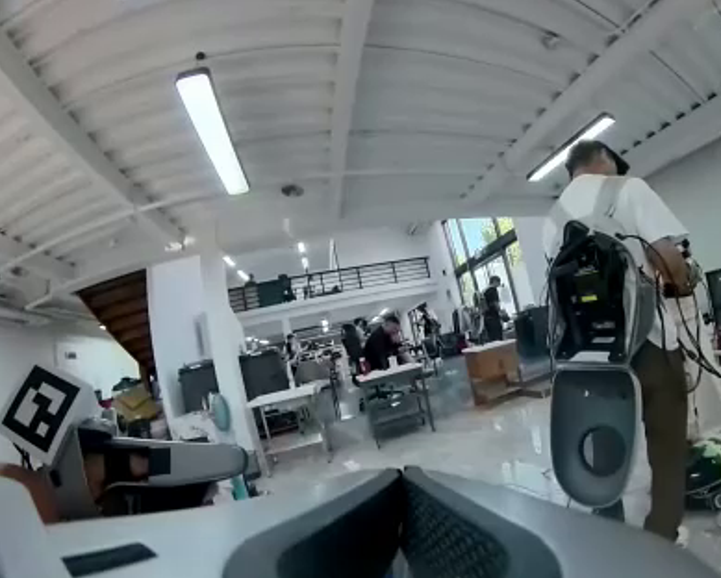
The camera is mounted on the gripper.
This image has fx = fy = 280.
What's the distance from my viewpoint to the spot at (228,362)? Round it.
About 289 cm from the camera.
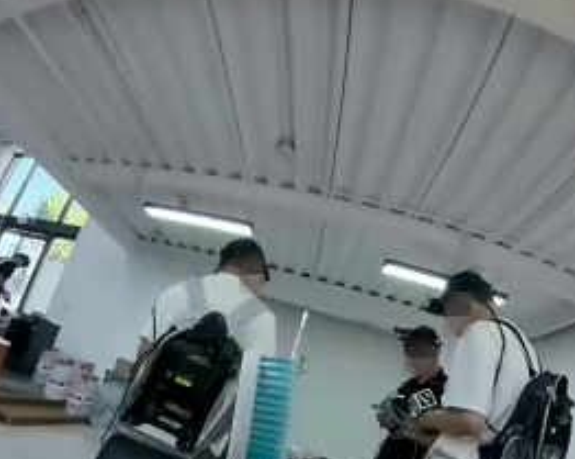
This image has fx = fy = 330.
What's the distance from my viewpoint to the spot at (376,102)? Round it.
About 207 cm from the camera.
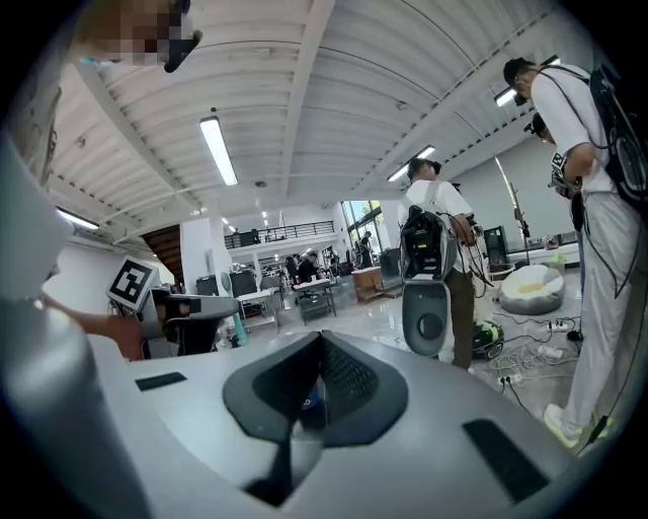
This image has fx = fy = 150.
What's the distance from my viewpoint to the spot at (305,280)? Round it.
About 320 cm from the camera.
